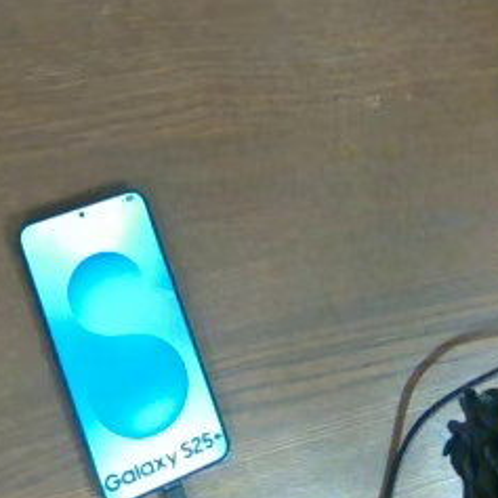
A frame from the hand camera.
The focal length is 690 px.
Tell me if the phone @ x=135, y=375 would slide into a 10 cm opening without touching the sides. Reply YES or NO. YES.
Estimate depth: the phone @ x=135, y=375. In camera coordinates, the phone @ x=135, y=375 has a depth of 36.9 cm.
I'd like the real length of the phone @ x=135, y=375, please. The real-world length of the phone @ x=135, y=375 comes to approximately 15.6 cm.
